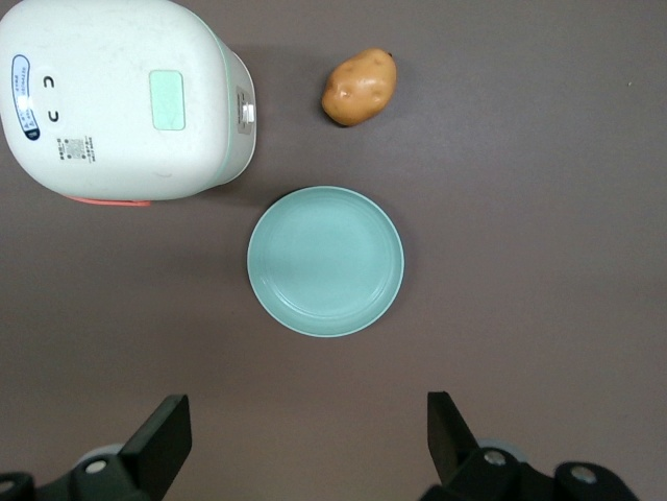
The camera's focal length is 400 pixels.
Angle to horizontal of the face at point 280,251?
approx. 8°
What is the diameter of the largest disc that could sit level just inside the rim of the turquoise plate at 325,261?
approx. 183 millimeters
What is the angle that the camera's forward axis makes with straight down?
approx. 13°
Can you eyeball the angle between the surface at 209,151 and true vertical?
approx. 39°
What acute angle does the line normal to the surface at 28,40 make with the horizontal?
approx. 84°
